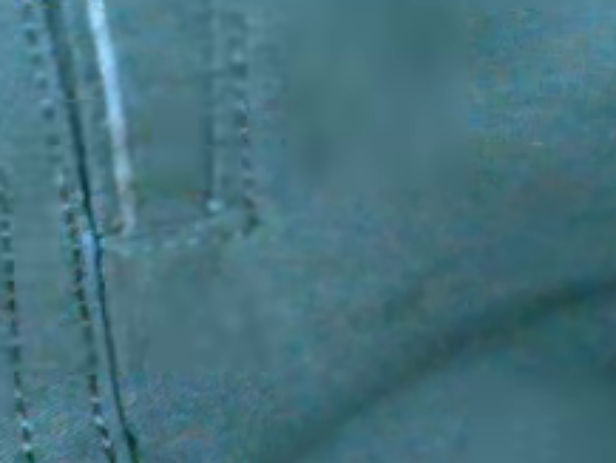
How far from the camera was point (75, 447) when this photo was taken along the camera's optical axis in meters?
0.106

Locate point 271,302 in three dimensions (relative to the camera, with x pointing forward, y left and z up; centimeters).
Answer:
(11.4, 0.5, -0.9)

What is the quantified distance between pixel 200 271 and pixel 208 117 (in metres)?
0.022

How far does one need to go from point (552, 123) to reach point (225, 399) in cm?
5.6

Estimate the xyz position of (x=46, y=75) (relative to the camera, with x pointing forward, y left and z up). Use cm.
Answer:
(12.7, 3.5, 2.1)

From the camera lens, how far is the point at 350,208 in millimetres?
120

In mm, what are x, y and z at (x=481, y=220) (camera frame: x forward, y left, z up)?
(118, -22, 1)

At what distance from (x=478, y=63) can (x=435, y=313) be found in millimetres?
37

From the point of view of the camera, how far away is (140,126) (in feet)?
0.408

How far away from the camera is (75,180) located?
0.121m

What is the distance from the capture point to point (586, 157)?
0.399 ft

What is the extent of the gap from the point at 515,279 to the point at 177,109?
0.050 metres

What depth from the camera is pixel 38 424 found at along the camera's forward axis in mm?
107

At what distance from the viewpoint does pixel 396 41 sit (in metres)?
0.130

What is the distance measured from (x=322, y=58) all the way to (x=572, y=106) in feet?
0.111

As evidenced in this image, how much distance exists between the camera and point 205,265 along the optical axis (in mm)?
116

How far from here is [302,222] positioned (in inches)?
4.69

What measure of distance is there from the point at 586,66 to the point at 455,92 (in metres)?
0.018
